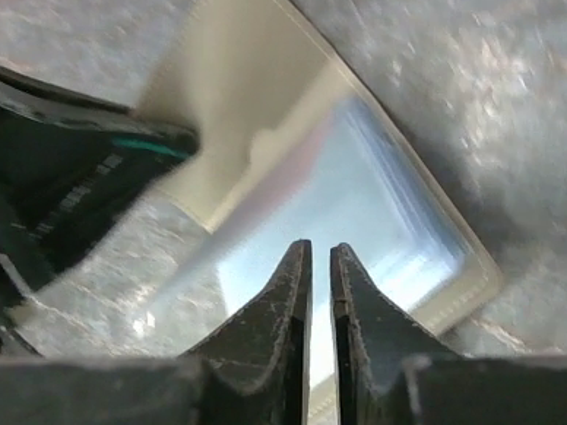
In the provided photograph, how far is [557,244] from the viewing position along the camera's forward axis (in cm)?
17.0

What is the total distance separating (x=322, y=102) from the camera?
216mm

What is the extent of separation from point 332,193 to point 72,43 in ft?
0.588

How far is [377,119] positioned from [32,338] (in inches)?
11.78

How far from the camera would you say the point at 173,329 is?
29.7 cm

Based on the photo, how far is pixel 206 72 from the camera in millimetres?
250

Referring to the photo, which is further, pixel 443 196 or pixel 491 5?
pixel 443 196

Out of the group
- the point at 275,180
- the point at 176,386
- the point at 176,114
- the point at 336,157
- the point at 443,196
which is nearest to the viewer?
the point at 176,386

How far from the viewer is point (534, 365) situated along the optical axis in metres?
0.034

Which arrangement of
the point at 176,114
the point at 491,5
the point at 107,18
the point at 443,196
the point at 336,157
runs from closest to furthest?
the point at 491,5, the point at 443,196, the point at 336,157, the point at 176,114, the point at 107,18

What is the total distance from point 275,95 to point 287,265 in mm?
121

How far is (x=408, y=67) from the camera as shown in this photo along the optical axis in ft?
0.626

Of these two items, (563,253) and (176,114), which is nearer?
(563,253)

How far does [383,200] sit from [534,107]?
0.060 metres

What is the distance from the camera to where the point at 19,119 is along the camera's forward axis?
181mm

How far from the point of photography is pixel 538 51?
163 mm

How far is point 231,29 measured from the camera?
0.775ft

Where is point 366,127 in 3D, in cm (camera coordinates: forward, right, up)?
(20.3, 3.0, 3.1)

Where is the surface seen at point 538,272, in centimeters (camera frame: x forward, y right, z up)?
(17.6, 8.1, -1.9)

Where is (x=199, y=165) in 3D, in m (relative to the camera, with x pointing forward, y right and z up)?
(0.265, -0.038, 0.022)

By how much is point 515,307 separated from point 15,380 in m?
0.175

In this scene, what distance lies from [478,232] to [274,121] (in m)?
0.097

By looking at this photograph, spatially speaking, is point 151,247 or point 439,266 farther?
point 151,247
